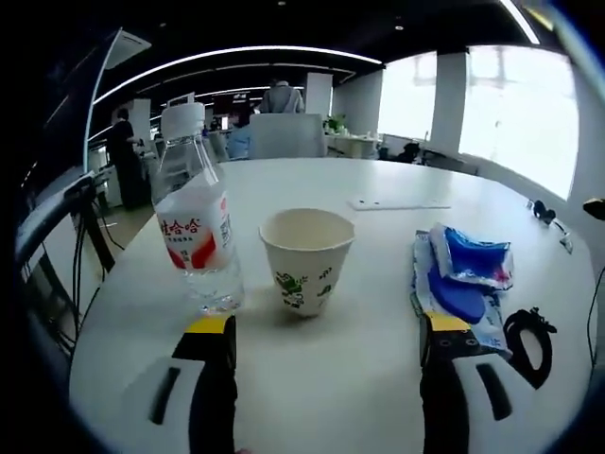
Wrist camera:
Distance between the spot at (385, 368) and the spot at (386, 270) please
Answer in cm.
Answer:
12.8 cm
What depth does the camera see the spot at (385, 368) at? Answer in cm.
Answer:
12.9 cm
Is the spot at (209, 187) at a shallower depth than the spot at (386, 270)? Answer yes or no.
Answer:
yes
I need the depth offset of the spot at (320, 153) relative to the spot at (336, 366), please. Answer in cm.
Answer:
102.4 cm
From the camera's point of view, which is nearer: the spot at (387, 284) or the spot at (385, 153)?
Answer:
the spot at (387, 284)
